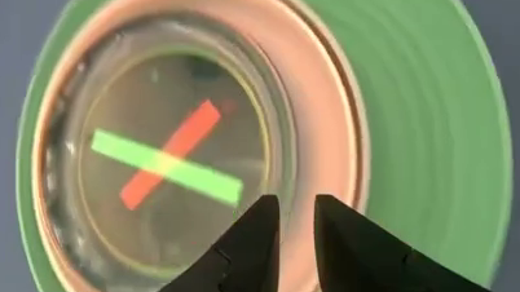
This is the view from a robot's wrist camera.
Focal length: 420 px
> What is the depth value of the pale pink-rimmed plate seen at (338, 105)?
about 7.1 in
> What lateral and vertical jog brings the TCP onto the line toward the large green plate seen at (423, 105)?
2.5 in to the right, then 0.4 in up
> For the pale pink-rimmed plate seen at (338, 105), give the up-or-down offset from the gripper's boresight in the wrist image.
0.4 in up
> How much lateral travel brings the tool tip in line with the small translucent plate seen at (163, 156)?
2.4 in to the left
> Left of the end effector or right of it, where's the pale pink-rimmed plate seen at (338, 105)?
right
